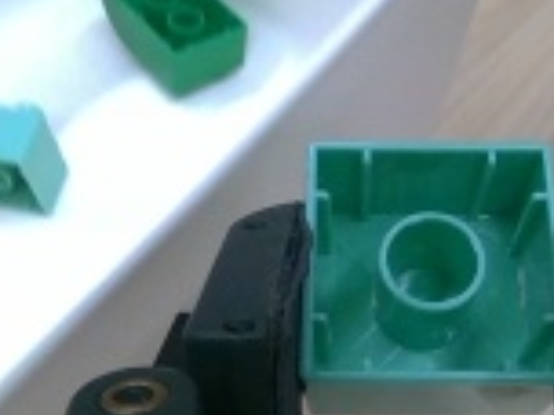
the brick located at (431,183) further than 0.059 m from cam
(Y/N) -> Y
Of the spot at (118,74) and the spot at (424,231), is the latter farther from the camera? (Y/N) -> N
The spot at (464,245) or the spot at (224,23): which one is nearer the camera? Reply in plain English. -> The spot at (464,245), by the look of it.
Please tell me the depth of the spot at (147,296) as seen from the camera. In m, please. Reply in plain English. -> Estimated at 0.099 m.
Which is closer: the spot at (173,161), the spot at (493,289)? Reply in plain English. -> The spot at (493,289), I think.
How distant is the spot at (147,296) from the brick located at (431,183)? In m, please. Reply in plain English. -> roughly 0.037 m
